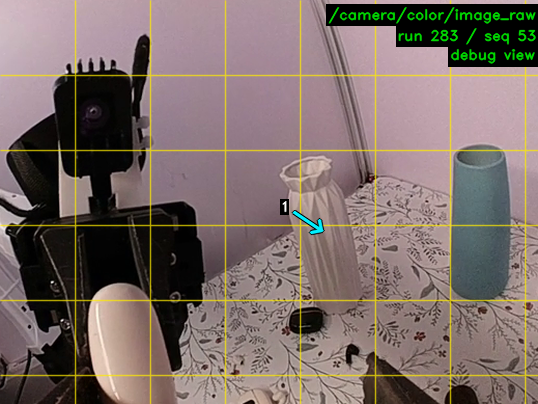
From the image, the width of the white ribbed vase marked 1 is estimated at 76 mm.
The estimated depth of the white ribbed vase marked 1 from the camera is 451 mm.
